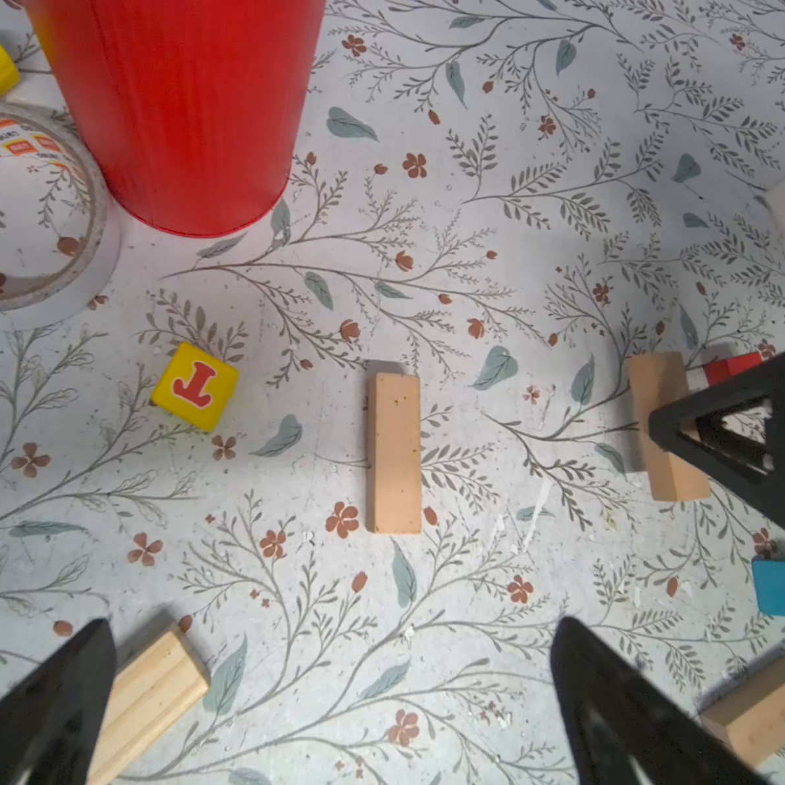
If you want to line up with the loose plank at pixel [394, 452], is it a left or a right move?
Right
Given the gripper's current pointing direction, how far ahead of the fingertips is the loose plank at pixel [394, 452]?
Roughly 12.4 centimeters
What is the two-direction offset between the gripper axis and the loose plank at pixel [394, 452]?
3.3 centimeters to the right; 3.7 centimeters down
